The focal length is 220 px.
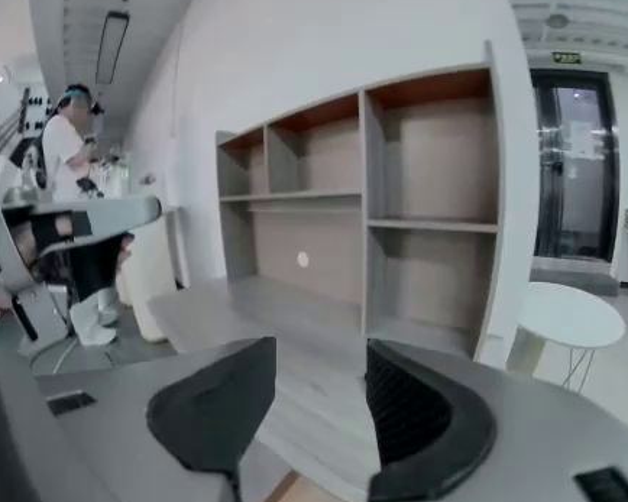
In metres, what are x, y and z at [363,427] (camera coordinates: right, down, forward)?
(0.073, 0.270, 0.282)

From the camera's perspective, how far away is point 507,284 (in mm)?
397

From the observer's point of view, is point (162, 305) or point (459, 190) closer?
point (459, 190)

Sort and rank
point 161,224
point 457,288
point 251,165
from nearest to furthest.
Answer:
point 457,288
point 251,165
point 161,224

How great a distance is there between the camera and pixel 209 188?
1.12m

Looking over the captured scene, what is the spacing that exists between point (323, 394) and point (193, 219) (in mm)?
1365

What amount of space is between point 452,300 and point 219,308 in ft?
2.21

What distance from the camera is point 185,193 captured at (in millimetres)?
1355

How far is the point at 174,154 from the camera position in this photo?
1.41 m

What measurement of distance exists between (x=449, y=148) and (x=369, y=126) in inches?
7.52

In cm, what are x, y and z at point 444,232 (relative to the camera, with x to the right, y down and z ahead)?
(30.8, -4.0, 46.4)

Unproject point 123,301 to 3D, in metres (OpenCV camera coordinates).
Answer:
(-1.530, 0.437, 1.443)

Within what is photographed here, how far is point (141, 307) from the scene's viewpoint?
1017 millimetres

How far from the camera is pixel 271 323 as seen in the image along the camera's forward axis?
0.59m

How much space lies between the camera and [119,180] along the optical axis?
3.12 metres

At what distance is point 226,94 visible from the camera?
872 mm

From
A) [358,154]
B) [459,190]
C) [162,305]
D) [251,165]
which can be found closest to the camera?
[459,190]

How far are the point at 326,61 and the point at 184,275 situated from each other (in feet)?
5.91

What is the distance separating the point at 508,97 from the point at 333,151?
47.1 centimetres

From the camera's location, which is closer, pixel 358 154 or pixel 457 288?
pixel 457 288

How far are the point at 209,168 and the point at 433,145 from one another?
1.10 meters

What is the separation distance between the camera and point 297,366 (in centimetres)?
42.5

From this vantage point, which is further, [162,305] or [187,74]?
[187,74]
